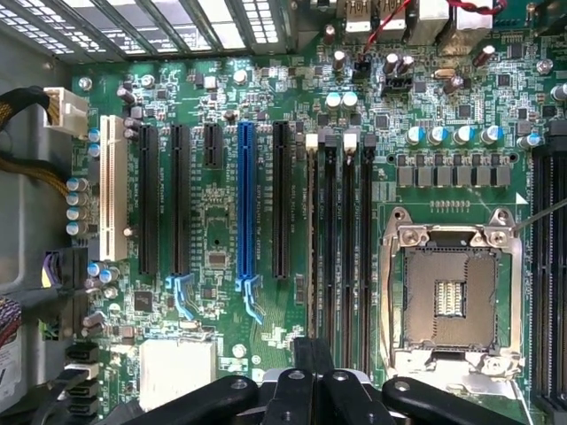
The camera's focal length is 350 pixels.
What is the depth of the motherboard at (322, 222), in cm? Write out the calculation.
Real size ~ 27.2 cm
Endpoints: (71, 219), (535, 226)
Size in the image = sqrt((535 - 71)**2 + (226 - 219)**2) = 464 px
Distance = focal length * real size / size in the image = 350 * 27.2 / 464 = 20.5 cm
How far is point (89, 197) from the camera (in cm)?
21.9
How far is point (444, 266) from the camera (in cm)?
19.6
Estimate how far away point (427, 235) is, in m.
0.196
